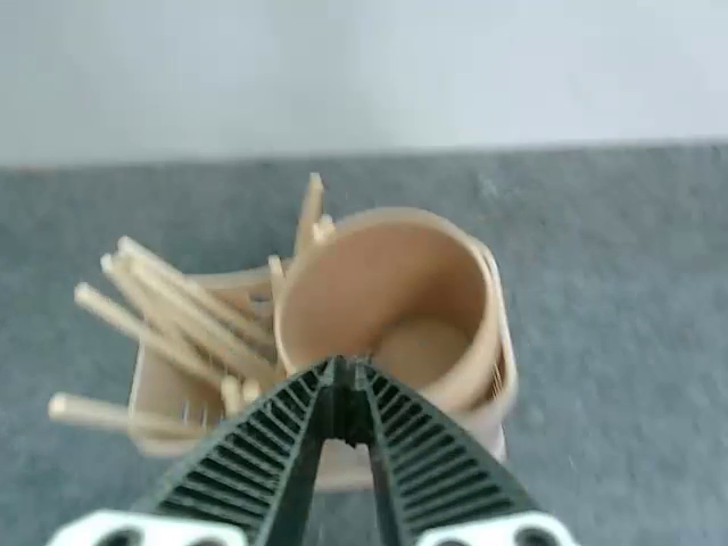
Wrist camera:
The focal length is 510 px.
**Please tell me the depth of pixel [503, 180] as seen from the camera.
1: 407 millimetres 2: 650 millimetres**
1

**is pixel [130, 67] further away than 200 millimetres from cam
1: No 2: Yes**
2

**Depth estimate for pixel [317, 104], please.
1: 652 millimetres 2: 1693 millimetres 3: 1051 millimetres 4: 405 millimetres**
4

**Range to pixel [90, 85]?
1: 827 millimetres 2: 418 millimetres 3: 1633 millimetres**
2

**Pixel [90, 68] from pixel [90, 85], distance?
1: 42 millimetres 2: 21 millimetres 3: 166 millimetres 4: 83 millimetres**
2

